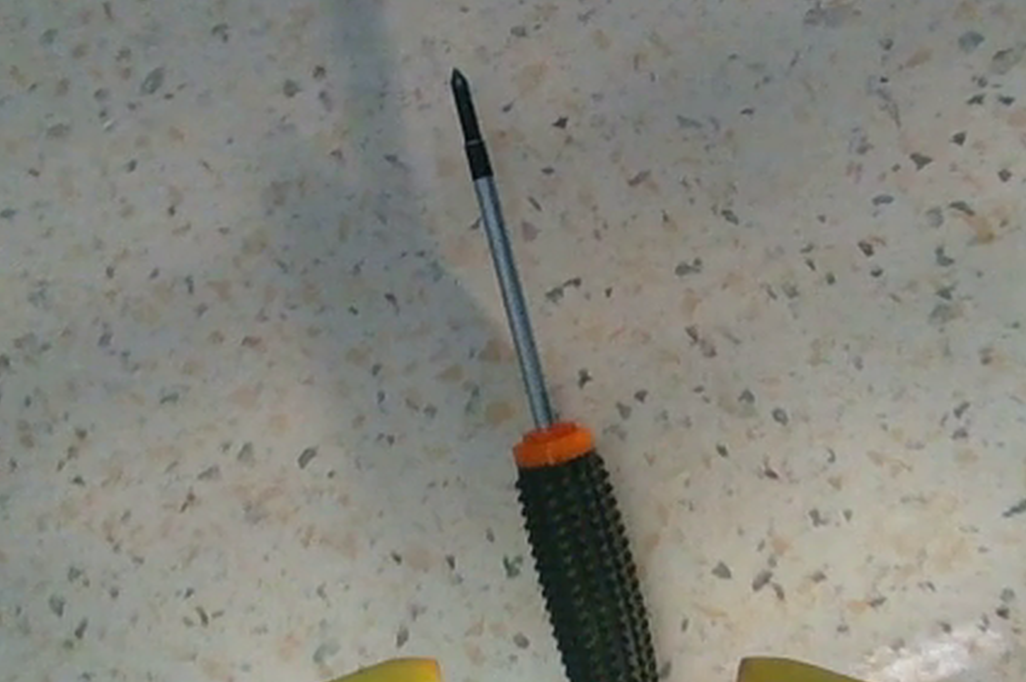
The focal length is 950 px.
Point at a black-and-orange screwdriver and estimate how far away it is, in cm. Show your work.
Position in the image: (579, 540)
Edge pixels: (522, 513), (611, 491)
Size in pixels = √((611 - 522)² + (513 - 491)²) = 92 px
True size ≈ 1.3 cm
Distance from the camera = focal length · true size / size in pixels = 950 · 1.3 / 92 = 13.4 cm
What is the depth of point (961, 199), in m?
0.128
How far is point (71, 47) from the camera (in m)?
0.137
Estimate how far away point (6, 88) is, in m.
0.139
